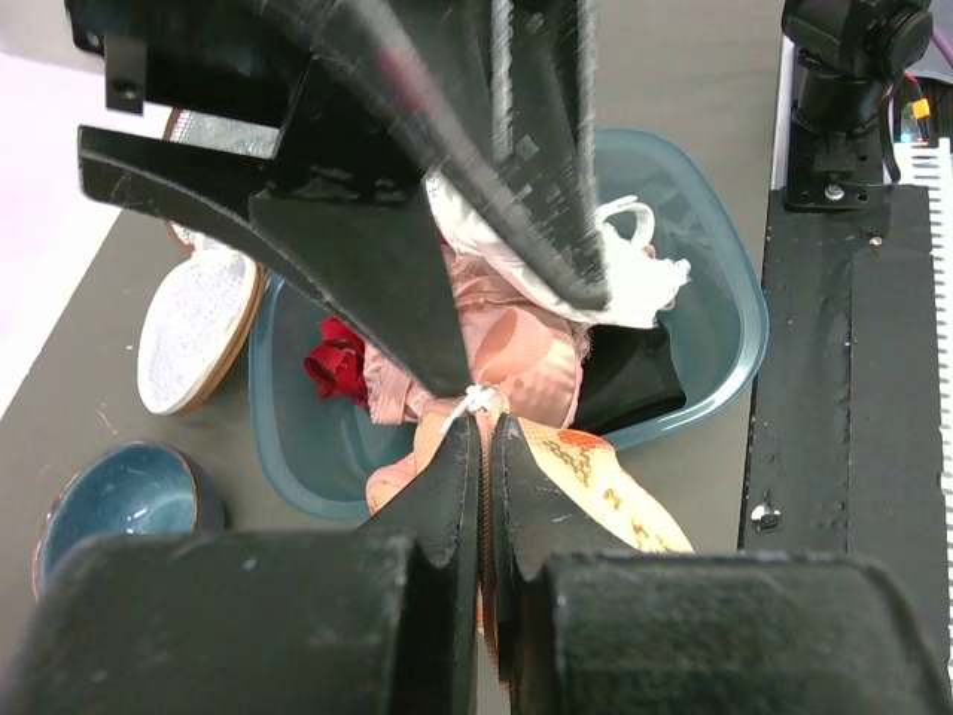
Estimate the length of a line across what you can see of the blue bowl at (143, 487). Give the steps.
Actual size ≈ 13.8 cm
Opposite edges: (40, 535), (204, 475)
Apparent size = sqrt((204 - 40)^2 + (535 - 475)^2) = 175 px
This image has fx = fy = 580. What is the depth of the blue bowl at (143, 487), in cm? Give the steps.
Distance = focal length * actual size / apparent size = 580 * 13.8 / 175 = 45.7 cm
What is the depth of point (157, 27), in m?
0.13
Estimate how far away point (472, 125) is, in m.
0.11
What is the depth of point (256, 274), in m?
0.47
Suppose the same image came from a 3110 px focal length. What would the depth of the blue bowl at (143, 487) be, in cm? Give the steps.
Distance = focal length * actual size / apparent size = 3110 * 13.8 / 175 = 245.2 cm
